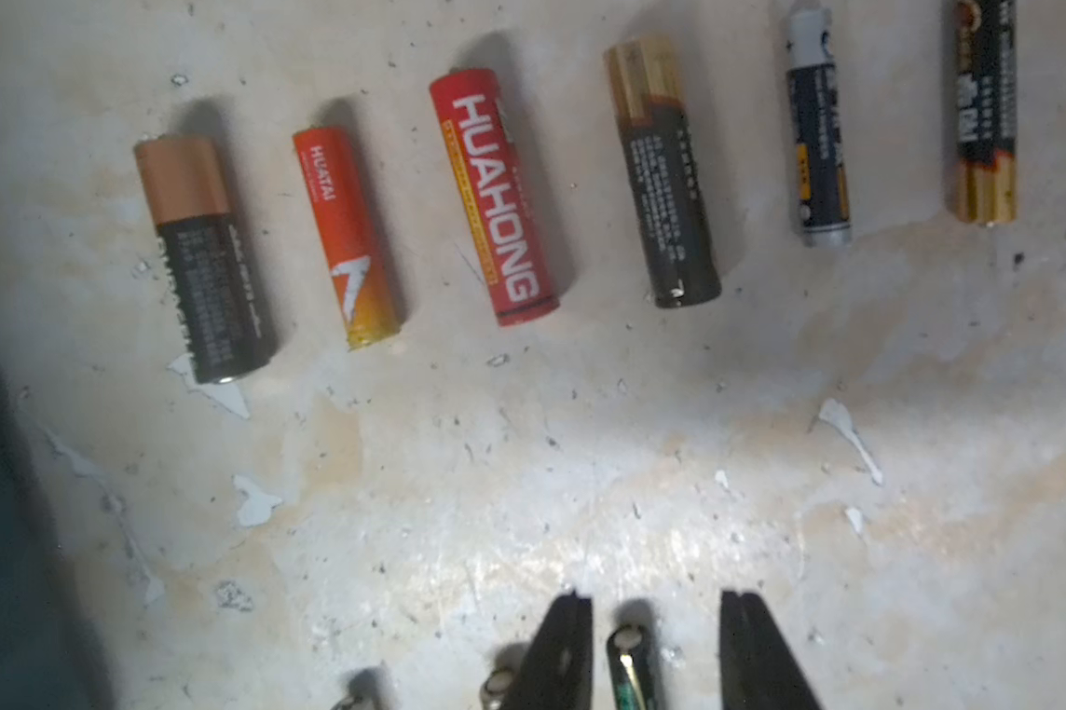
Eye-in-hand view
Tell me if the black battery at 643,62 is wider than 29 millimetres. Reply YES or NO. NO
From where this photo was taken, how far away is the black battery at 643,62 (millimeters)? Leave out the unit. 118
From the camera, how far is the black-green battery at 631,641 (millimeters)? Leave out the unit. 138
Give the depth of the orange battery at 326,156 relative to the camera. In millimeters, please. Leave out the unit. 127
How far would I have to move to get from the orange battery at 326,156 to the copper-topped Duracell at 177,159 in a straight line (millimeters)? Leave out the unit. 30
